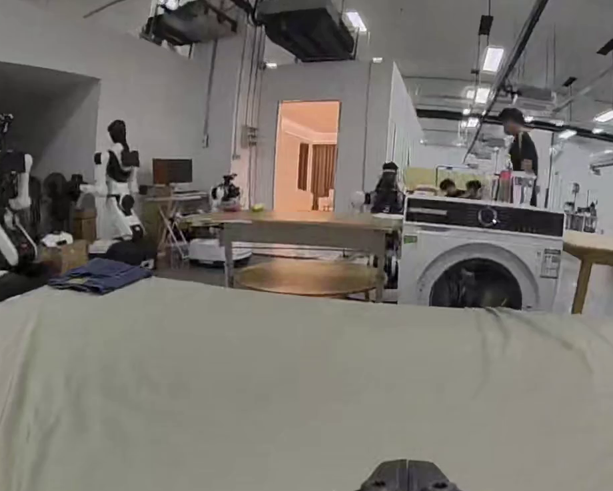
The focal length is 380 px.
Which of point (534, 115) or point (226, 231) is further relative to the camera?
point (534, 115)

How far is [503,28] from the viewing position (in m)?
7.013

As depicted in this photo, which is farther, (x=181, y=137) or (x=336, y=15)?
(x=181, y=137)

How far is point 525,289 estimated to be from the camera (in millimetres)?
1187

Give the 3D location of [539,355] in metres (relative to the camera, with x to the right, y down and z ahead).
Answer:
(0.419, 0.196, 0.576)

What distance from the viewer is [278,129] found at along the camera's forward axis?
6707 millimetres

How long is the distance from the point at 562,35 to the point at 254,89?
6.936 meters

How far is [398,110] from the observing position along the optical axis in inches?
266.96

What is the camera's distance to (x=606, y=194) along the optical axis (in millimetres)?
5754

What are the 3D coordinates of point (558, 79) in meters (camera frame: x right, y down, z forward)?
(5.531, -4.160, 7.029)

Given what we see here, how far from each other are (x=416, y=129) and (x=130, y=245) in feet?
20.876

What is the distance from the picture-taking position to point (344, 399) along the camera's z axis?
49.0 cm

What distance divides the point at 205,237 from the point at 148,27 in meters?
3.857

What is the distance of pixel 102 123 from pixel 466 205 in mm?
4997

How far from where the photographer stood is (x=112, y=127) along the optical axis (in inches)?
140.84

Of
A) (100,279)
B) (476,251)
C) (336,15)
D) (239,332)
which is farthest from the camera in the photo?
(336,15)

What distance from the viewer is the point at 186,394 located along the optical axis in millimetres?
505

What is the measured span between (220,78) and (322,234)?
559.8cm

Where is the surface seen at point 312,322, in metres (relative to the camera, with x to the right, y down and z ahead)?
(0.011, 0.165, 0.811)

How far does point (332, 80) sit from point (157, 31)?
10.077 ft

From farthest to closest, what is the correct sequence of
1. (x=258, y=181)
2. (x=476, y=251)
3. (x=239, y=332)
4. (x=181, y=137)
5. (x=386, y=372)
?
(x=258, y=181) → (x=181, y=137) → (x=476, y=251) → (x=239, y=332) → (x=386, y=372)

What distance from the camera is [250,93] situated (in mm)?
6429

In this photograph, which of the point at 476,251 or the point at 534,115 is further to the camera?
the point at 534,115
